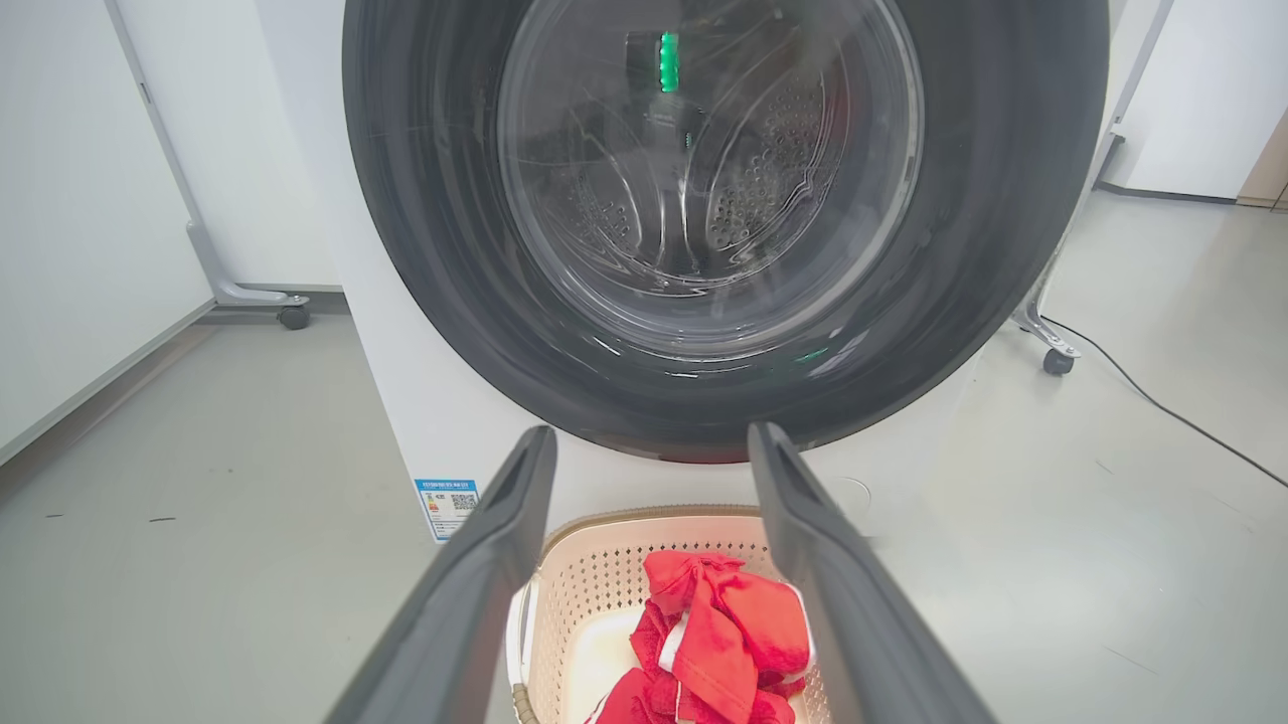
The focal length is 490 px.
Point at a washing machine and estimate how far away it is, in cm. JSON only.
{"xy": [695, 212], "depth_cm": 40.9}
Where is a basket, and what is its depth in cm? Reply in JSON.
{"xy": [579, 604], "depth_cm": 48.3}
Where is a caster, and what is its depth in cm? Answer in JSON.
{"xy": [1058, 365], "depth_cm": 99.3}
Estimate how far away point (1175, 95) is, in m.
2.209
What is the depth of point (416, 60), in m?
0.297
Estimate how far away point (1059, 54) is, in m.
0.262
